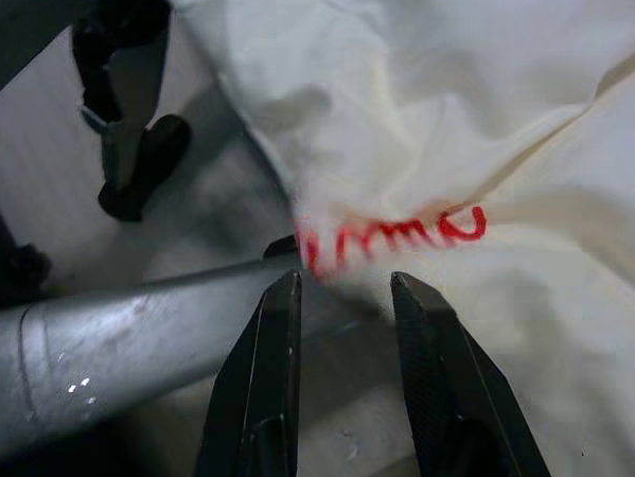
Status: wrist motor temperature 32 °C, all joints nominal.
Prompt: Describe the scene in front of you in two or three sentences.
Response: A pale cream cloth with red handwritten letters along its edge hangs over a grey tube. Two black gripper fingers reach in from the bottom, near the corner of the cloth. A grey floor and some dark parts, including a black knob-like piece, are visible on the left.

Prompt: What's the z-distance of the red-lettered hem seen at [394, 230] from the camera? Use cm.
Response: 13.5

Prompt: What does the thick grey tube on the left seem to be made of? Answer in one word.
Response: Metal

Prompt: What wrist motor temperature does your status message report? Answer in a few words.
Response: 32 °C

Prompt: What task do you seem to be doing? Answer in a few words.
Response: Reaching to grasp the cloth's edge

